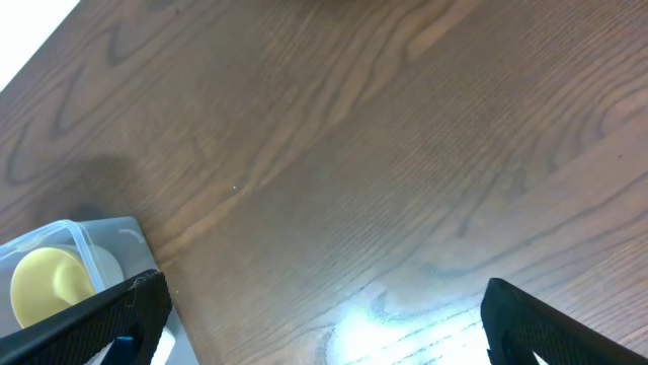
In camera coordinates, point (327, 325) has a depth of 38 cm.
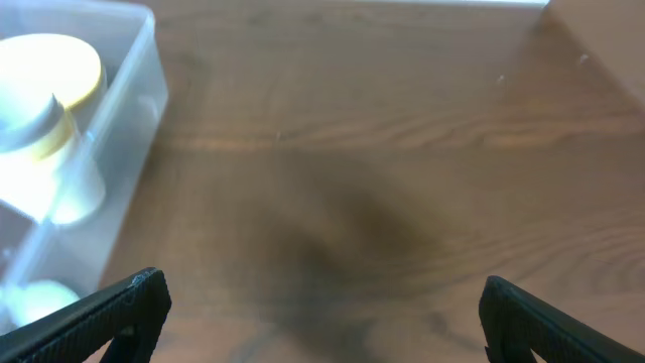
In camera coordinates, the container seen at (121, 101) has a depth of 26 cm.
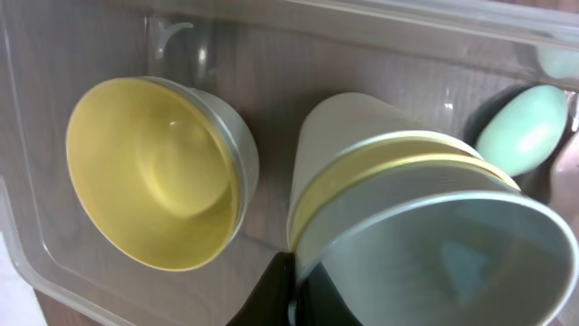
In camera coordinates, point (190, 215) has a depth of 23 cm.
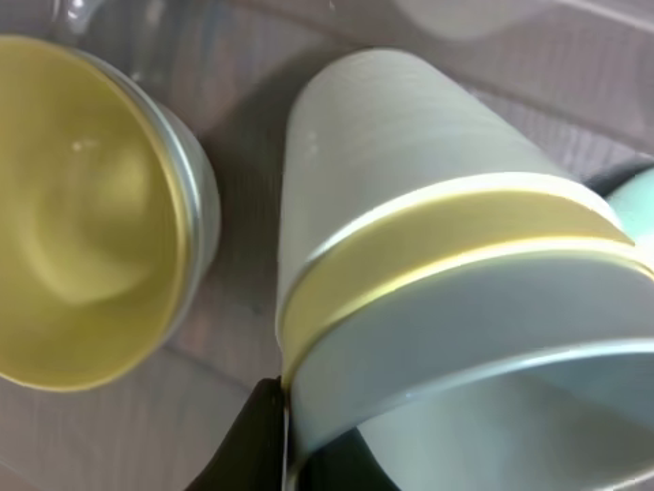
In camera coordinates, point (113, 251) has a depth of 20 cm.
